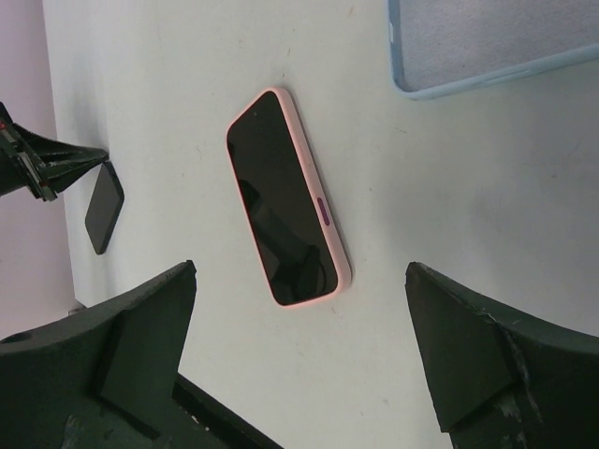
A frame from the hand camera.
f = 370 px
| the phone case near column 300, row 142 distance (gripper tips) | 11.6 cm. |
